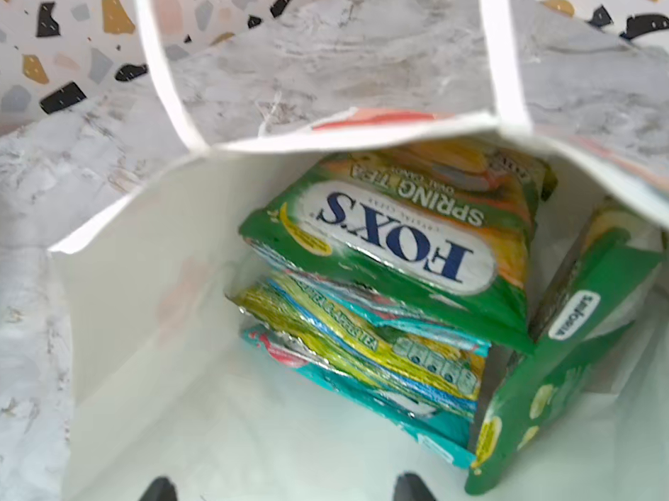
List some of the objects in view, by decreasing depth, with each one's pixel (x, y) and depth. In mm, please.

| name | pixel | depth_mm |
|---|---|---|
| green snack packet | [443, 231] | 240 |
| green snack packet | [602, 285] | 175 |

